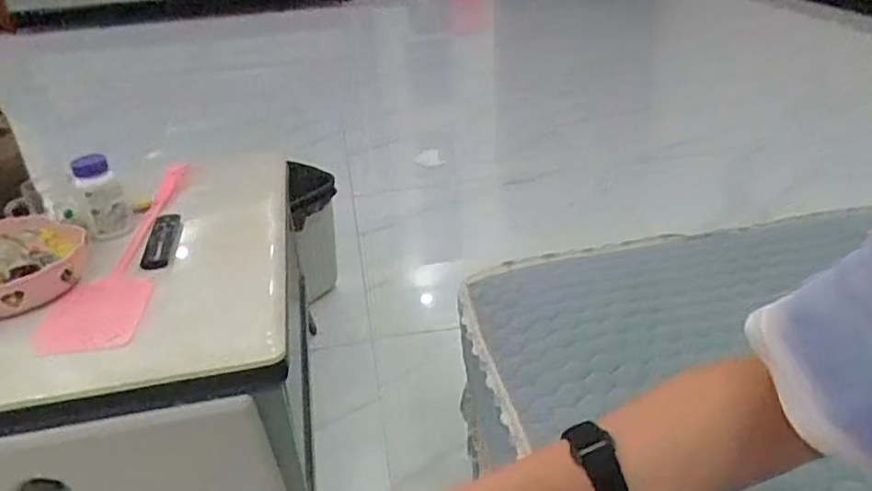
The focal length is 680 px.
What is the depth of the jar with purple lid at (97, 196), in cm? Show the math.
Edges: (82, 155), (115, 238)
Actual span ≈ 13.4 cm
Span in pixels = √((115 − 82)² + (238 − 155)²) = 89 px
Distance = focal length × actual span / span in pixels = 680 × 13.4 / 89 = 102.4 cm
